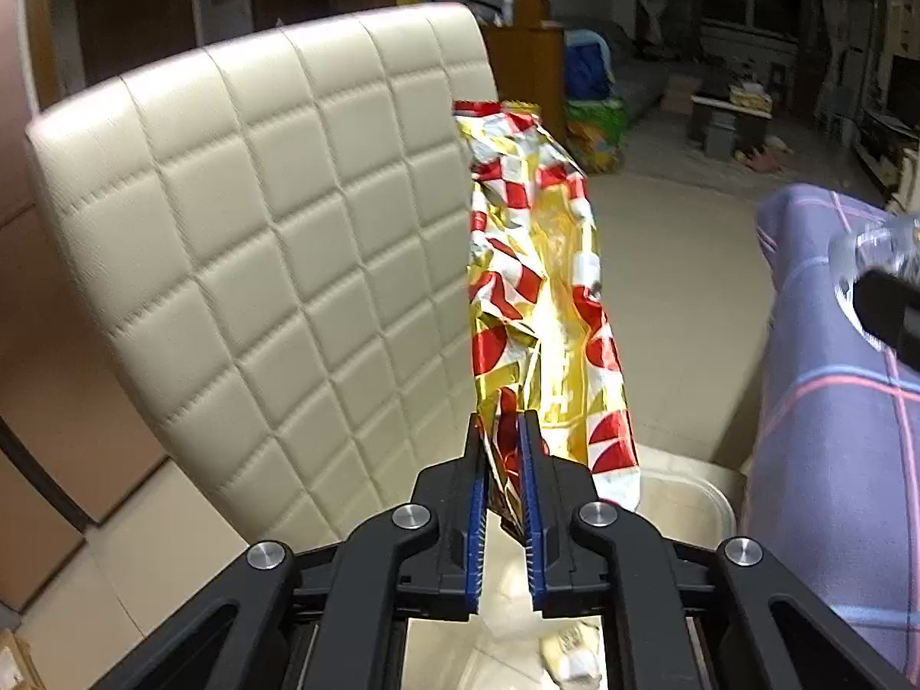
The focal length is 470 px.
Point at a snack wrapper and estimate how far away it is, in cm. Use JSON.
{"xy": [541, 334], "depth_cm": 15.2}
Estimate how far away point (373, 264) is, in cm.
35.5
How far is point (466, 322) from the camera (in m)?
0.483
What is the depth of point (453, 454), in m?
0.556
